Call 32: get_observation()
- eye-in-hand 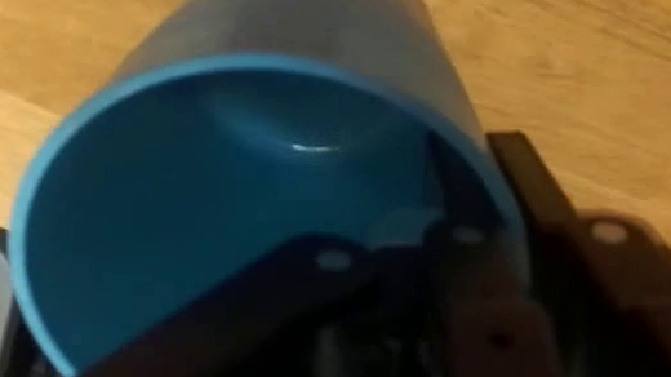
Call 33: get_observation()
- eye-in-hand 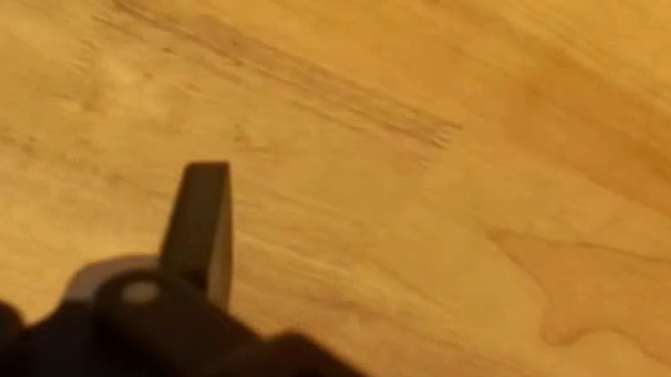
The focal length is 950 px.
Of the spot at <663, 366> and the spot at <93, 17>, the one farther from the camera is the spot at <663, 366>.
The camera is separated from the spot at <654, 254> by 37.8 centimetres.
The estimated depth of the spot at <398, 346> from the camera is 39.4 centimetres.
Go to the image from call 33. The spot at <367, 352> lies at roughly 39.5 centimetres from the camera.
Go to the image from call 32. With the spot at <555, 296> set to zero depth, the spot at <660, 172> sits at 21.6 centimetres.
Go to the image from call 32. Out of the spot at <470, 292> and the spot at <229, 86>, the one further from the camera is the spot at <229, 86>.
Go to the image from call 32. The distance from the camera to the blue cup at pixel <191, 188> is 20.0 centimetres.
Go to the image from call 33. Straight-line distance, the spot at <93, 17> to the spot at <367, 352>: 17.4 centimetres.
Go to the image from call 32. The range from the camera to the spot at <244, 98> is 22.0 centimetres.
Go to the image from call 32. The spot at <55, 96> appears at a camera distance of 37.3 centimetres.
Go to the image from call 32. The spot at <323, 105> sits 22.0 centimetres from the camera.
